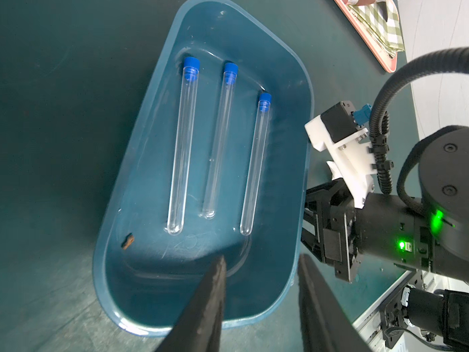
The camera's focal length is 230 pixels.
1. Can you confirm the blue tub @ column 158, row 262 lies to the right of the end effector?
No.
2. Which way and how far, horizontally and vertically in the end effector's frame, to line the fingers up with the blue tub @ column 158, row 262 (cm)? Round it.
Go 9 centimetres to the left and 8 centimetres down.
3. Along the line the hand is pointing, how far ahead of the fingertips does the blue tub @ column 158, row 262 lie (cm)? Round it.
Around 7 centimetres to go.
